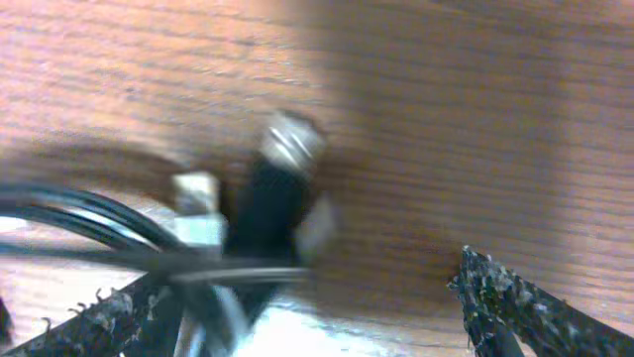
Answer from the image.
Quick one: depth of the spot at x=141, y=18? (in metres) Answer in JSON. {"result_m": 0.094}
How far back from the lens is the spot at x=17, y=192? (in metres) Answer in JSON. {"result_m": 0.098}
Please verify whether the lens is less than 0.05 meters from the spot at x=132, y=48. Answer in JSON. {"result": false}
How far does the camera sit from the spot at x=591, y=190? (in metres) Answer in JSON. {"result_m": 0.096}
